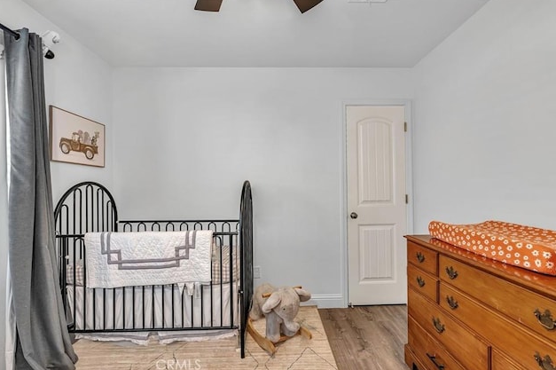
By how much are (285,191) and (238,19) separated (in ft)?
5.02

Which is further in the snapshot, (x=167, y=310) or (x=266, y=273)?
(x=266, y=273)

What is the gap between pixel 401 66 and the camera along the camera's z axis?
2903 mm

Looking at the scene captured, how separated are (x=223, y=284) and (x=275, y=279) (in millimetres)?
985

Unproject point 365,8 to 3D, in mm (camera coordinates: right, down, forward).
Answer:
(580, -1165, 1937)

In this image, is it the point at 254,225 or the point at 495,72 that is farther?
the point at 254,225

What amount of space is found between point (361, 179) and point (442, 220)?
800 mm

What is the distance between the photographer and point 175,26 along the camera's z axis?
7.00ft

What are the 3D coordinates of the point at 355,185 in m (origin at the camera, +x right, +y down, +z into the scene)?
(0.77, 0.00, 2.92)

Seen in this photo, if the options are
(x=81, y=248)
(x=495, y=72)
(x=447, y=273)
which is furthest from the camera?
(x=81, y=248)

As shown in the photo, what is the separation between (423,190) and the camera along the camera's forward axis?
278 cm

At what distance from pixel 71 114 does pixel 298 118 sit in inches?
75.1

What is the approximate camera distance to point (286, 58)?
2690 millimetres

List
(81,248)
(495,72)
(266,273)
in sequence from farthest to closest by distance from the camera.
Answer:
(266,273)
(81,248)
(495,72)

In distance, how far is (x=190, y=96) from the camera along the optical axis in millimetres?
2903

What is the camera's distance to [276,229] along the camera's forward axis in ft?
9.57

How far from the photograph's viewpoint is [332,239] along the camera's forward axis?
2926 millimetres

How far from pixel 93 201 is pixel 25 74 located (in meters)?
1.17

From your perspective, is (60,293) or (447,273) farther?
(60,293)

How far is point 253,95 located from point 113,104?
4.48 ft

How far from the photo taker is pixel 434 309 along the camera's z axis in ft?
5.24

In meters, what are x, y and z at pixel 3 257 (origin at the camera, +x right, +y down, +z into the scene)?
(-1.58, 0.42, 1.71)

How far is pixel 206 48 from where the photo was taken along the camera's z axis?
97.9 inches
